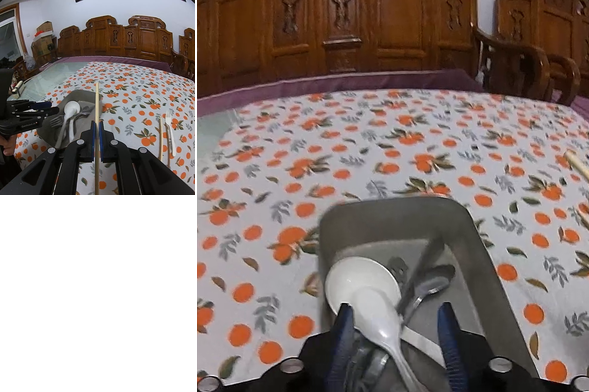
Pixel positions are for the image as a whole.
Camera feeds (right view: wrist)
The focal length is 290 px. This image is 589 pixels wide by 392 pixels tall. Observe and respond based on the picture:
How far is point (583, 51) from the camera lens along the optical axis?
1183 millimetres

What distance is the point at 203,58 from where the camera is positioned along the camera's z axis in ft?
3.308

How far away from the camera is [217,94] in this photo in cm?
104.9

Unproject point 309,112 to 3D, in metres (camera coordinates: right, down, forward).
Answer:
(-0.160, -0.163, 0.523)

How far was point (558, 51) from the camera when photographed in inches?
46.83

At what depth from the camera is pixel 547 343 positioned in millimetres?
191

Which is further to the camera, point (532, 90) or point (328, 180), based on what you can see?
point (532, 90)

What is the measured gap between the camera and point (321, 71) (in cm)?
113.6

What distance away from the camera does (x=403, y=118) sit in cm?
50.2

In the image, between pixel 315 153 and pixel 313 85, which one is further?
pixel 313 85

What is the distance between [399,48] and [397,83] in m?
0.250

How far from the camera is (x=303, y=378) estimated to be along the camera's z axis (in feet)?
0.219

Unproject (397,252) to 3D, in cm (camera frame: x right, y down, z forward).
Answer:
(0.4, 5.2, 26.0)

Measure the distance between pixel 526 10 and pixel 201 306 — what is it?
159.7cm

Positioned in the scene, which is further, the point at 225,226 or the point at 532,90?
the point at 532,90

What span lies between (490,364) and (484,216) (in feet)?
0.835

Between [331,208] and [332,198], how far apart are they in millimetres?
96
